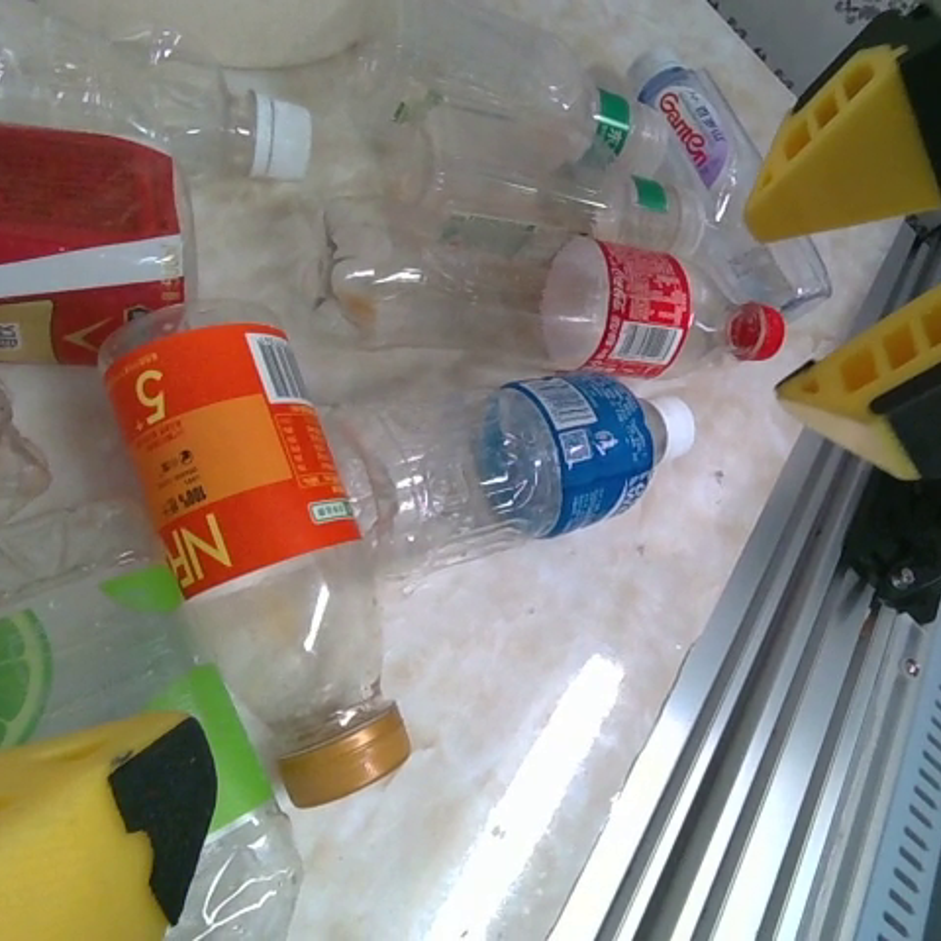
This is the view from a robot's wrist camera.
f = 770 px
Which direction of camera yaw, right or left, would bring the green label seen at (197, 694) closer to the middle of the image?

left

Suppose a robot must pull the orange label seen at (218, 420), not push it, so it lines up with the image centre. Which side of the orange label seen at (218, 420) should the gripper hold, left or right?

right

